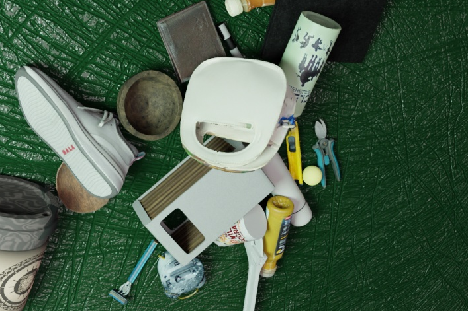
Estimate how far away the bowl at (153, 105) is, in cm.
107.9
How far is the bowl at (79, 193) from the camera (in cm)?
111.0
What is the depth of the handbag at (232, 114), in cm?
106.3
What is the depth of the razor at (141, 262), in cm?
121.2
